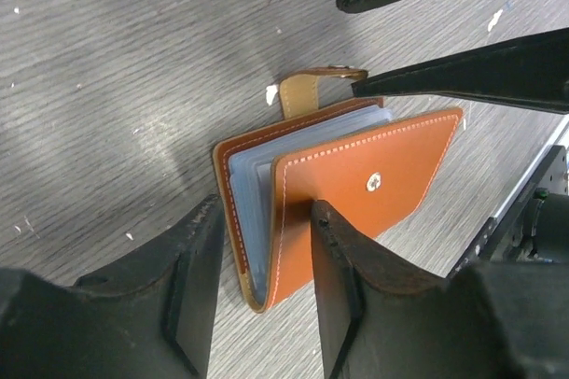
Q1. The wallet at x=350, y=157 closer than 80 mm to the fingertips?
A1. Yep

